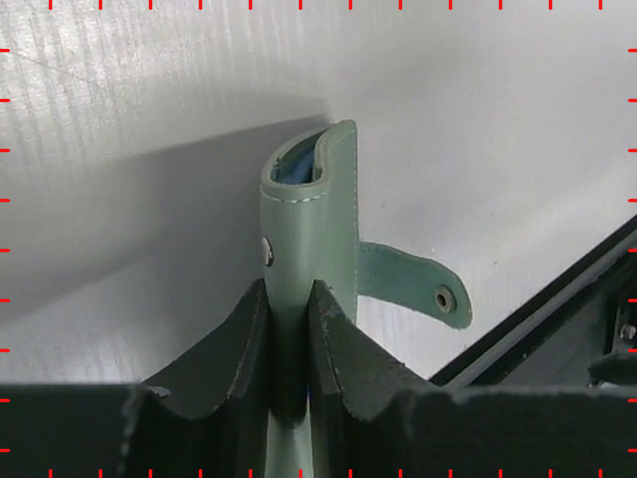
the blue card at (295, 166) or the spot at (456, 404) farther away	The blue card at (295, 166).
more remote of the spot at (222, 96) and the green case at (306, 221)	The spot at (222, 96).
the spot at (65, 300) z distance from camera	5.3 in.
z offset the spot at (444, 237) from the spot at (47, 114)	4.9 in.
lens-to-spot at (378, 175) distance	7.9 in.
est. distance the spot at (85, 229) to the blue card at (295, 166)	2.2 in.
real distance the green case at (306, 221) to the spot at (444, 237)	5.7 in.
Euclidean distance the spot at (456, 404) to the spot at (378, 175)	6.7 in.
